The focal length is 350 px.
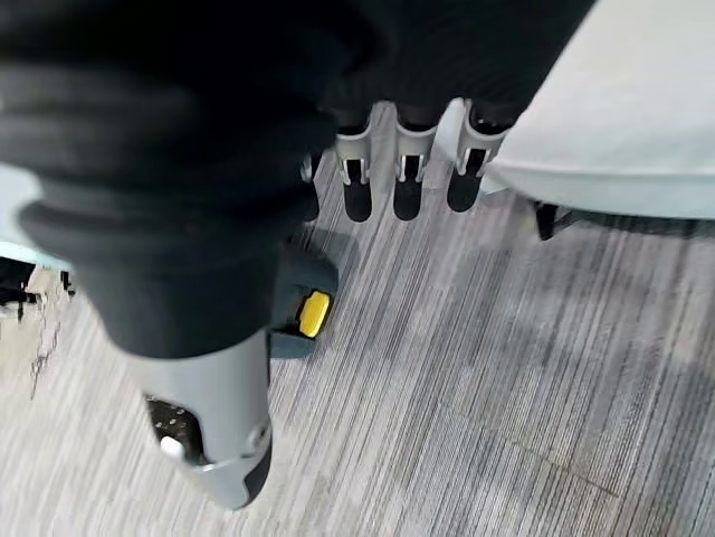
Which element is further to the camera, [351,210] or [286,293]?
[286,293]

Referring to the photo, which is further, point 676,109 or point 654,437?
point 654,437

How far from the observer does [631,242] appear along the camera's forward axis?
0.52 meters

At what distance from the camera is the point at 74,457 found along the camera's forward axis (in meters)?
1.53

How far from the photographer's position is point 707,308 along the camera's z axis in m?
0.45

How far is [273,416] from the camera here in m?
0.88

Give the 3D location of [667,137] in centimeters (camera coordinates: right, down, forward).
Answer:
(23.0, -10.5, 24.4)

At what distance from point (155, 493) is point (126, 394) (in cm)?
44.5

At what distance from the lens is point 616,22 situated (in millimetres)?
259

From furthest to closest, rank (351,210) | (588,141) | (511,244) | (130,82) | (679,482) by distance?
(511,244)
(679,482)
(588,141)
(351,210)
(130,82)

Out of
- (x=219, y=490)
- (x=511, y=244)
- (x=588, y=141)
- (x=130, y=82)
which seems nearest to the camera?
(x=130, y=82)

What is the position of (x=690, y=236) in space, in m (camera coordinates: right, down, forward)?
(0.485, -0.067, 0.481)

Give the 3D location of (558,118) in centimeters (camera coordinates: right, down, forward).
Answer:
(17.8, -13.8, 28.8)

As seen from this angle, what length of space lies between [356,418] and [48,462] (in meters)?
1.86

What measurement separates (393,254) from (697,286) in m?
0.49

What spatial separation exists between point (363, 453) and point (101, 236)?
0.75 metres

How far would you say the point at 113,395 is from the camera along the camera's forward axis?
144.6cm

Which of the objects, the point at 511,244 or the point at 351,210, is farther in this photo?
the point at 511,244

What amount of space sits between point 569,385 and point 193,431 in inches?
23.71

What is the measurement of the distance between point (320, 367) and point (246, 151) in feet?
2.67

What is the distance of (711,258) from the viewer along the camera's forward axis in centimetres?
46.2

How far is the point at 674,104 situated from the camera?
0.23m

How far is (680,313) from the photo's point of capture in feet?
1.53
